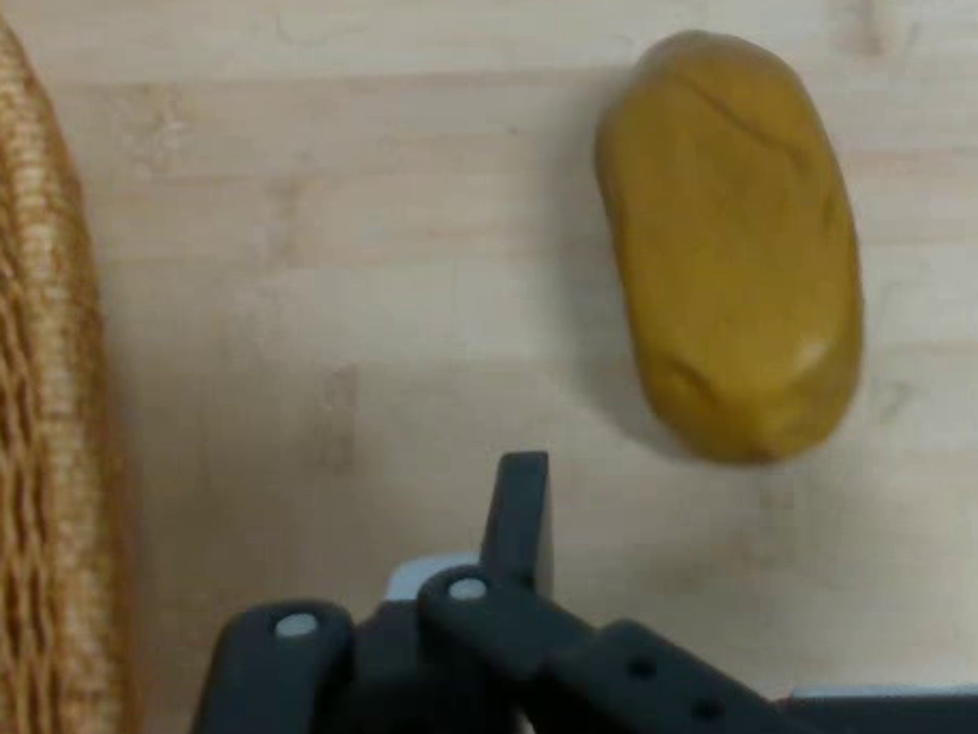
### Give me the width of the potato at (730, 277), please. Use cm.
4.7 centimeters.

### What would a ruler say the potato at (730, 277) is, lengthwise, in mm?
91 millimeters.

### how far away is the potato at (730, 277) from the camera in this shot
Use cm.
24.7 centimeters.

